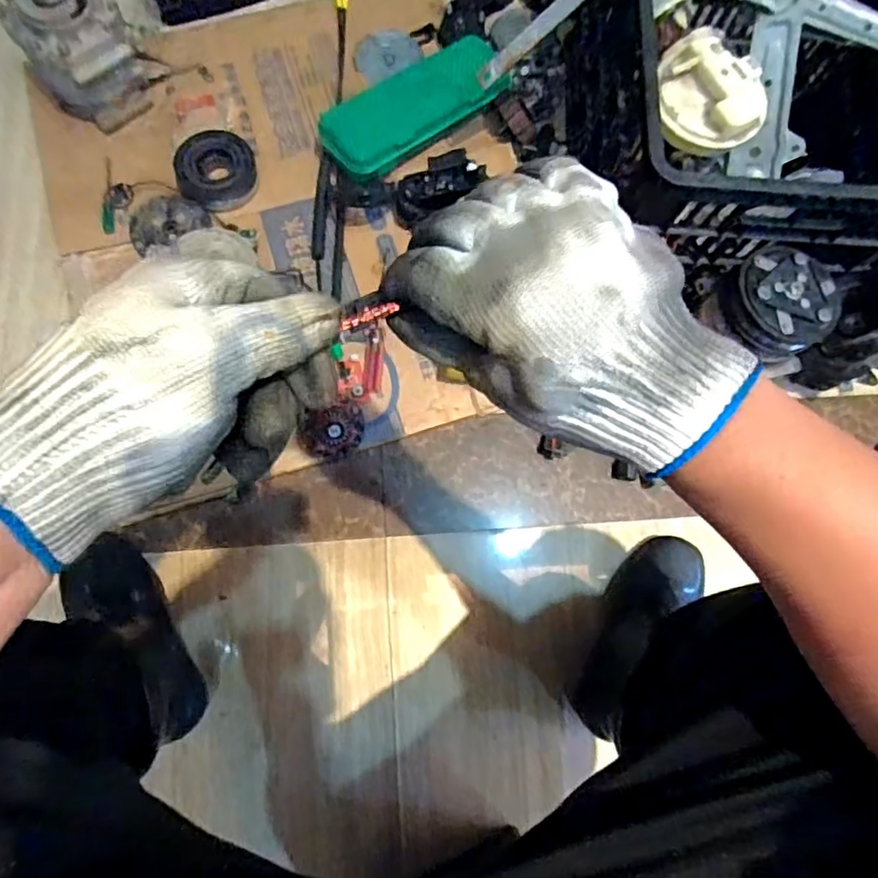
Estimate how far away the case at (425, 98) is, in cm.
81.7
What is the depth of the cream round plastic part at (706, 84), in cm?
61.1
